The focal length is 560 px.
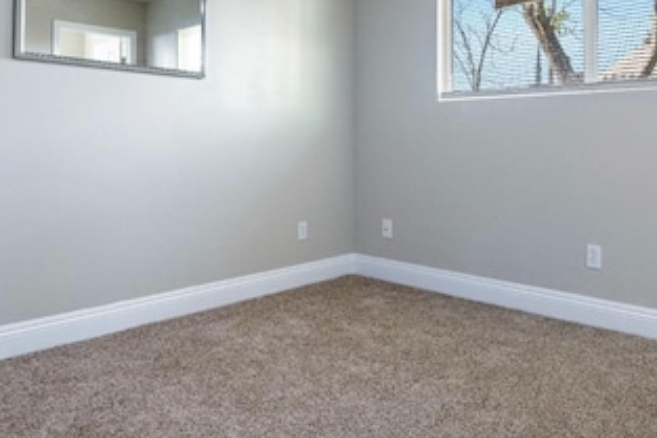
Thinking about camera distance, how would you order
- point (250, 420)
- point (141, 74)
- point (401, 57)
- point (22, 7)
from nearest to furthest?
point (250, 420) → point (22, 7) → point (141, 74) → point (401, 57)

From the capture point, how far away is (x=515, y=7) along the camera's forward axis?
3.31 meters

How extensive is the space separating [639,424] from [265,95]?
2.72 m

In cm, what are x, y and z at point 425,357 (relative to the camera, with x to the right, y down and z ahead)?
(45, 62, 269)

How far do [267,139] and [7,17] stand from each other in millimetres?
1644

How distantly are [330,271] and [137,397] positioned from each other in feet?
6.70

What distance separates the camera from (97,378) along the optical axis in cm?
251

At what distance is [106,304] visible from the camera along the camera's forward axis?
10.1 feet

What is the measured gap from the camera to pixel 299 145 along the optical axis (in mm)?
3936

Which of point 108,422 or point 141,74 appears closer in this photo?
point 108,422

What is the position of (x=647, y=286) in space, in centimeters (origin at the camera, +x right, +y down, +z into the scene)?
(163, 33, 288)

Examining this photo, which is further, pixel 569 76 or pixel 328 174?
pixel 328 174

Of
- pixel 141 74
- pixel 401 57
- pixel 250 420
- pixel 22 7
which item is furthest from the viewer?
pixel 401 57

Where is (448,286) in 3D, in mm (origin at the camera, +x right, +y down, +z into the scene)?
(795, 419, 3758)

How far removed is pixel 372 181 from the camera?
13.7 feet

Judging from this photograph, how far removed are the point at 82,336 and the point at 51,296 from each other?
266 millimetres

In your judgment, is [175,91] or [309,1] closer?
[175,91]

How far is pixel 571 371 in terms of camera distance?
2495 millimetres

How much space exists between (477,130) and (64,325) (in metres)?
2.57

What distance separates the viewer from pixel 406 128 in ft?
12.8

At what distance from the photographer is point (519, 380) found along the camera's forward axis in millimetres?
2420

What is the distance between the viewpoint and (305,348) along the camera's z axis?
2.81 m

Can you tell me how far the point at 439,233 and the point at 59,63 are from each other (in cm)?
247
